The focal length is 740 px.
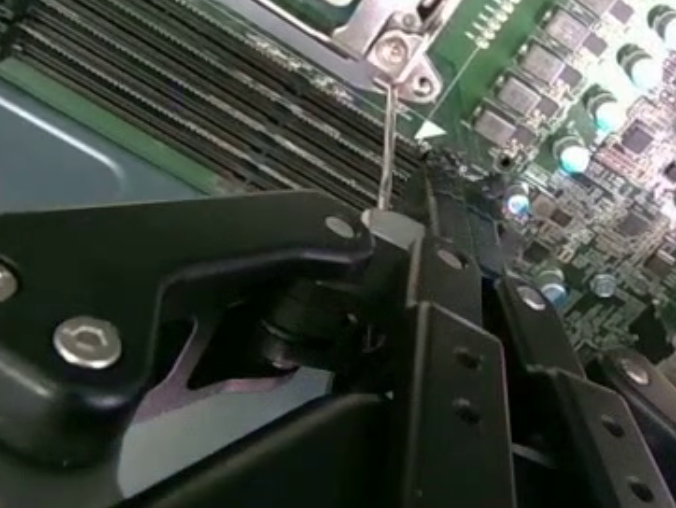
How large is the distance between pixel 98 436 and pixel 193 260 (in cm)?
2.6

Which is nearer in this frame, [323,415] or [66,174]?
[323,415]

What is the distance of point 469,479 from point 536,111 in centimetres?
14.5

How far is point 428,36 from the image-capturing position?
189 millimetres

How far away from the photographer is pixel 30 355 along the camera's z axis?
6.9 cm

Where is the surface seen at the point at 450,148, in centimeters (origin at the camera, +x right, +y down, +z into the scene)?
(3.2, -3.0, 20.8)

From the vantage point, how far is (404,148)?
0.679 ft

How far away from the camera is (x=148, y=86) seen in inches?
8.11

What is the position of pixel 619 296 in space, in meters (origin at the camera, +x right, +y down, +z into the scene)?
(0.088, 0.013, 0.226)

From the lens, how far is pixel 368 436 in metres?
0.083

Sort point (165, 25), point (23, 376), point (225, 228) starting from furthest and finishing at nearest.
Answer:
point (165, 25), point (225, 228), point (23, 376)

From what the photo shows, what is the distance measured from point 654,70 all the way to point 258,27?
4.03 inches

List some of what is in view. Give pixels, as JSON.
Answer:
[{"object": "thin silvery wire locking lever", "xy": [389, 146]}]

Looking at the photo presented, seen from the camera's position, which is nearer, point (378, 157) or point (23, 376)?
point (23, 376)

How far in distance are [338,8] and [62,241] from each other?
12.2 centimetres

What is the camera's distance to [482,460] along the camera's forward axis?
75 mm

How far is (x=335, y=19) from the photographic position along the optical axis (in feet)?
0.617

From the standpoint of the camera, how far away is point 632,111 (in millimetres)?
197
